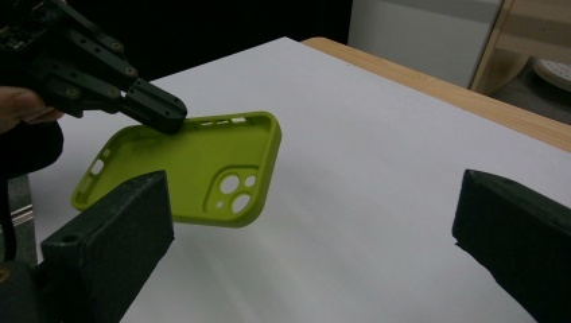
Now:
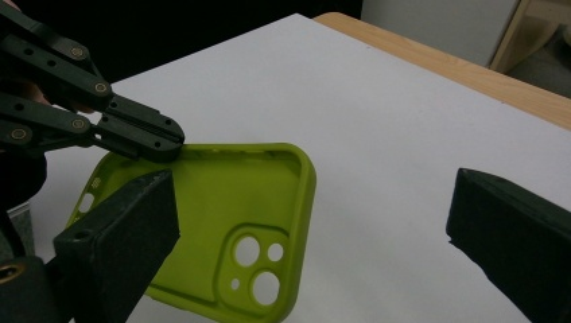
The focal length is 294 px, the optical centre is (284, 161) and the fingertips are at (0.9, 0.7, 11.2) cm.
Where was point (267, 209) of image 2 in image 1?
[246, 154]
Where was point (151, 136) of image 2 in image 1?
[163, 107]
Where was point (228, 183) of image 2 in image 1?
[216, 140]
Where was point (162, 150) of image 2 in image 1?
[170, 117]
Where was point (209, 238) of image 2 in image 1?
[199, 182]
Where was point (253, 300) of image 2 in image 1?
[231, 211]
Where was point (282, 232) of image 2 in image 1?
[255, 168]
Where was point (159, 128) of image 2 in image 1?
[169, 103]
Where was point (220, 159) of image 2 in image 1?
[212, 128]
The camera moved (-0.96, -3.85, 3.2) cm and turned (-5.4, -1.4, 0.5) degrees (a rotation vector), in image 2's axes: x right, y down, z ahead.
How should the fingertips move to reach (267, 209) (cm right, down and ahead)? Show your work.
Same point in image 1: (246, 154)
Lens distortion: small
Without the rotation = (246, 154) rotated by (5.4, 1.4, -0.5) degrees = (253, 126)
Parallax in y = 126 - 209 = -83 px
Pixels from centre = 126 - 161 = -35 px
Depth = (focal length · move down - pixels from centre · move ahead) / parallax = (294 · (-3.85) - (-35) · 3.2) / (-83) = (-1131.9 - (-112)) / (-83) = -1019.9 / (-83) = 12.3 cm
Right of the camera = (x - centre x) · depth / focal length = (267 - 284) · 12.3 / 294 = -0.7 cm
Down from the camera = (y - centre y) · depth / focal length = (209 - 161) · 12.3 / 294 = 2.0 cm
Offset = (right, down, depth) - fingertips = (-0.7, 2.0, 12.3) - (0.9, 0.7, 11.2) = (-1.6, 1.3, 1.1) cm
Is that point where the fingertips would close? maybe
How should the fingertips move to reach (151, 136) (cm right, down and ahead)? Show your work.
Same point in image 1: (163, 107)
Lens distortion: small
Without the rotation = (163, 107) rotated by (5.4, 1.4, -0.5) degrees = (168, 79)
Parallax in y = 79 - 136 = -57 px
Pixels from centre = 79 - 161 = -82 px
Depth = (focal length · move down - pixels from centre · move ahead) / parallax = (294 · (-3.85) - (-82) · 3.2) / (-57) = (-1131.9 - (-262.4)) / (-57) = -869.5 / (-57) = 15.3 cm
Right of the camera = (x - centre x) · depth / focal length = (151 - 284) · 15.3 / 294 = -6.9 cm
Down from the camera = (y - centre y) · depth / focal length = (136 - 161) · 15.3 / 294 = -1.3 cm
Offset = (right, down, depth) - fingertips = (-6.9, -1.3, 15.3) - (0.9, 0.7, 11.2) = (-7.8, -2.0, 4.1) cm
Is that point where the fingertips would close? no
